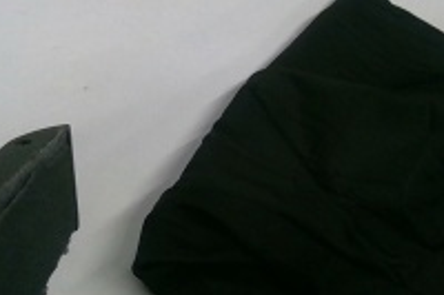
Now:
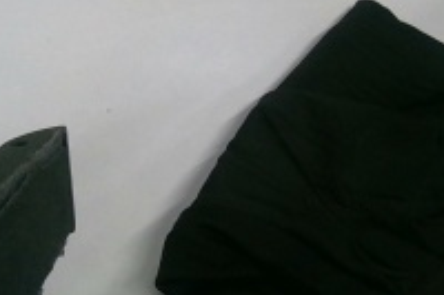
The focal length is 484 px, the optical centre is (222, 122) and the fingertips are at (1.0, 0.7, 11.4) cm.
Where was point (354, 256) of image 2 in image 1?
[346, 241]
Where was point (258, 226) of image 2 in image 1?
[245, 208]
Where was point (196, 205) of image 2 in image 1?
[178, 185]
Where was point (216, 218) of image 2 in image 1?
[200, 199]
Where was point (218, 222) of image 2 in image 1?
[203, 204]
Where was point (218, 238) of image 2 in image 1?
[202, 220]
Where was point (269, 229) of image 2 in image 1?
[257, 212]
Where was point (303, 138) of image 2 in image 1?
[293, 119]
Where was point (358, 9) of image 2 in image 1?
out of view
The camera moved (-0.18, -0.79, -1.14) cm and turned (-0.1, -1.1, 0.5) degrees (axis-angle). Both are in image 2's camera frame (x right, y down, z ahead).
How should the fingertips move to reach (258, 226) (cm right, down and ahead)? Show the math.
Match in image 1: (245, 208)
Lens distortion: small
Without the rotation = (245, 208) rotated by (0.1, 1.1, -0.5) degrees = (255, 207)
Disparity in y = 207 − 226 = -19 px
Pixels from centre = 207 − 122 = 85 px
Depth = (focal length × move down − pixels from centre × move ahead) / disparity = (484 × (-0.79) − 85 × (-1.14)) / (-19) = (-382.36 − (-96.9)) / (-19) = -285.46 / (-19) = 15.0 cm
Right of the camera = (x − centre x) × depth / focal length = (258 − 222) × 15.0 / 484 = 1.1 cm
Down from the camera = (y − centre y) × depth / focal length = (226 − 122) × 15.0 / 484 = 3.2 cm
From the fingertips = (right, down, depth) − fingertips = (1.1, 3.2, 15.0) − (1.0, 0.7, 11.4) = (0.1, 2.5, 3.6) cm
Would the fingertips close on that exact spot? no
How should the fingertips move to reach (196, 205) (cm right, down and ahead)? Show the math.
Match in image 1: (178, 185)
Lens distortion: small
Without the rotation = (178, 185) rotated by (0.1, 1.1, -0.5) degrees = (188, 184)
Disparity in y = 184 − 205 = -21 px
Pixels from centre = 184 − 122 = 62 px
Depth = (focal length × move down − pixels from centre × move ahead) / disparity = (484 × (-0.79) − 62 × (-1.14)) / (-21) = (-382.36 − (-70.68)) / (-21) = -311.68 / (-21) = 14.8 cm
Right of the camera = (x − centre x) × depth / focal length = (196 − 222) × 14.8 / 484 = -0.8 cm
Down from the camera = (y − centre y) × depth / focal length = (205 − 122) × 14.8 / 484 = 2.5 cm
From the fingertips = (right, down, depth) − fingertips = (-0.8, 2.5, 14.8) − (1.0, 0.7, 11.4) = (-1.8, 1.8, 3.4) cm
Would the fingertips close on that exact spot? no
